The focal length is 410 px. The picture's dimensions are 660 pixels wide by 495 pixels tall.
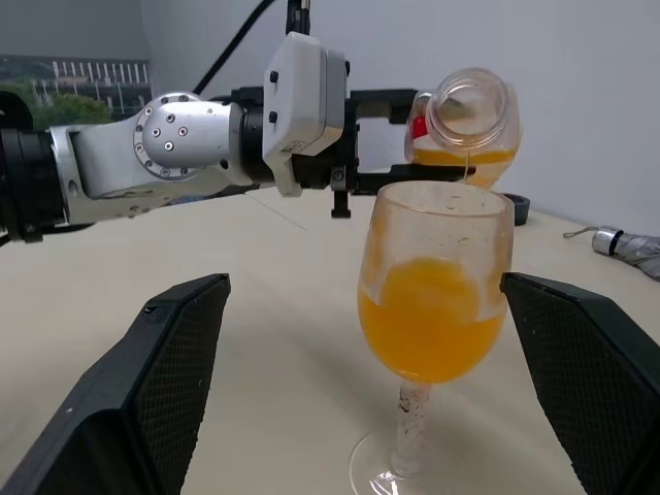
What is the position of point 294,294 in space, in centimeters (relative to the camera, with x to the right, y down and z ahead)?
(-3.2, 4.8, 43.3)

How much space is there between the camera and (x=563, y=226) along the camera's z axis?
65.0 cm

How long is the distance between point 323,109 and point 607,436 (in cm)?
16.2

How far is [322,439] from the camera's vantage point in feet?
0.871

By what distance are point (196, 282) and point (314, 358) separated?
0.858ft

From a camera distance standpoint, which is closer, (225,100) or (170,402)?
(170,402)

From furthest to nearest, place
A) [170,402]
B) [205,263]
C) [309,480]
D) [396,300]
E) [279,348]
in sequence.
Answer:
[205,263] > [279,348] > [309,480] > [396,300] > [170,402]

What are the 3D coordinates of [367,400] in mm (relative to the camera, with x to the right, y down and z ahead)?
(32, 111, 298)

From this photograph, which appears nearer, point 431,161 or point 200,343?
point 200,343

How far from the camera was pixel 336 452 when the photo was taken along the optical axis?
257 mm

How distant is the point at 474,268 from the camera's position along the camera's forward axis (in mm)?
167

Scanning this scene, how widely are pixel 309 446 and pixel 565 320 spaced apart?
22.3cm

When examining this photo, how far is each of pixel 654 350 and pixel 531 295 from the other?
2.8 centimetres

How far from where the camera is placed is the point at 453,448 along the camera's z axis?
10.28 inches

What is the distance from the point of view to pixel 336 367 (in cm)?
33.1

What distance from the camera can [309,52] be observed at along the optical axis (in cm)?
18.4

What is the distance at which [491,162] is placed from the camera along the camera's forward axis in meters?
0.212

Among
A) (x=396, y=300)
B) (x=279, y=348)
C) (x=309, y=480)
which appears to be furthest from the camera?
(x=279, y=348)

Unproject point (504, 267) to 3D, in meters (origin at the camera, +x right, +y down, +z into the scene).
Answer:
(0.079, 0.008, 0.178)

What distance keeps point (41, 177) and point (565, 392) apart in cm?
28.5

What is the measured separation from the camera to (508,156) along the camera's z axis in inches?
8.33

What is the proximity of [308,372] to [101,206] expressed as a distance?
0.194 meters

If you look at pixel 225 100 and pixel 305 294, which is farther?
pixel 305 294
